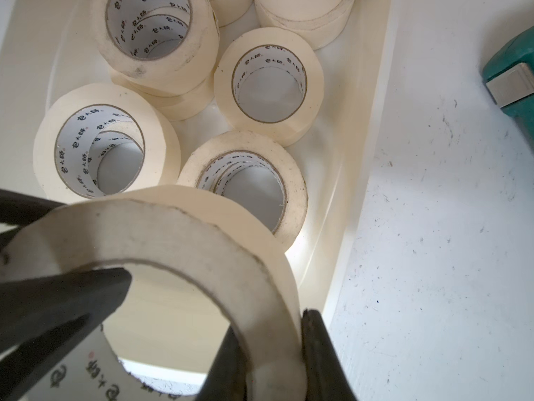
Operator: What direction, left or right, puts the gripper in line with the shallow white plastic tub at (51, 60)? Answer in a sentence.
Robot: The shallow white plastic tub at (51, 60) is positioned to the gripper's left.
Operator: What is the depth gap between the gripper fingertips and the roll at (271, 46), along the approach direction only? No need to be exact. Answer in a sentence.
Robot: For the fingertips to be even with the roll at (271, 46), the arm must advance 236 millimeters.
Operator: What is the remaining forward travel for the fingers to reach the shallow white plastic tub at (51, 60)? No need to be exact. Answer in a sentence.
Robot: The fingertips would draw even with the shallow white plastic tub at (51, 60) after a forward move of 216 millimeters.
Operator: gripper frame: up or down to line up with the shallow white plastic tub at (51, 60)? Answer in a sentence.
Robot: To aim directly at the shallow white plastic tub at (51, 60), the end effector must shift, in its own frame, up.
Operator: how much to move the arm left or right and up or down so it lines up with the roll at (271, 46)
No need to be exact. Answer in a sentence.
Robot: For a straight-on approach to the roll at (271, 46), shift the end effector 3 millimeters left and 107 millimeters up.
